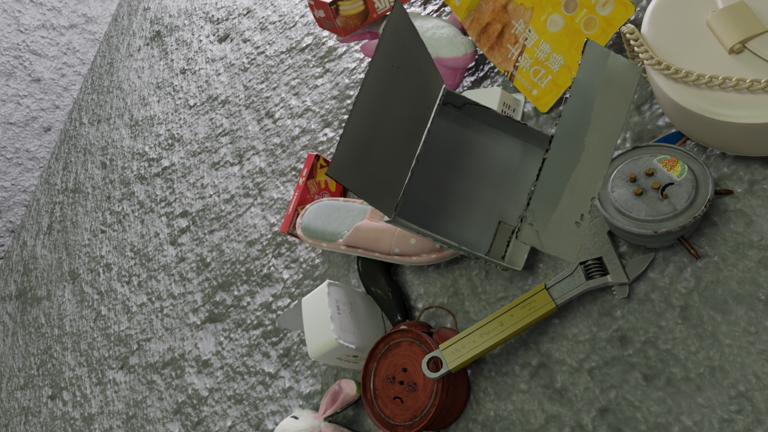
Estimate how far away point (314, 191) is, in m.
0.86
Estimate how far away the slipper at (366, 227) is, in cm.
73.9
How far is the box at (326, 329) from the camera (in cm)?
75.5
